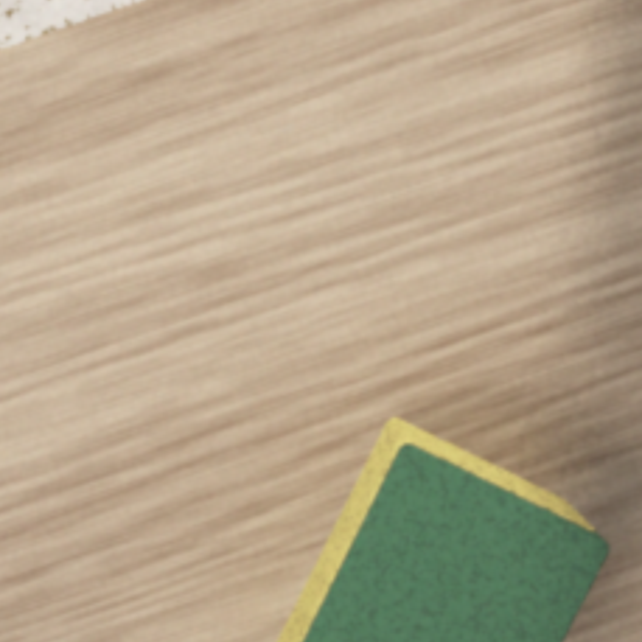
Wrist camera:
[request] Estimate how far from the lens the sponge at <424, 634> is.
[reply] 245mm.
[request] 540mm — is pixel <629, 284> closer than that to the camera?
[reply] Yes.
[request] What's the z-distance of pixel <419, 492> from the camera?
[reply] 242mm.
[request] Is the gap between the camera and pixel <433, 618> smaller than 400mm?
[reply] Yes.
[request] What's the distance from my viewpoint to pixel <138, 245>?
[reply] 271mm.
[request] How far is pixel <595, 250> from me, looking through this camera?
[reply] 276mm.
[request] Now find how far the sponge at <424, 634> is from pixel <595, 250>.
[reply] 112mm.
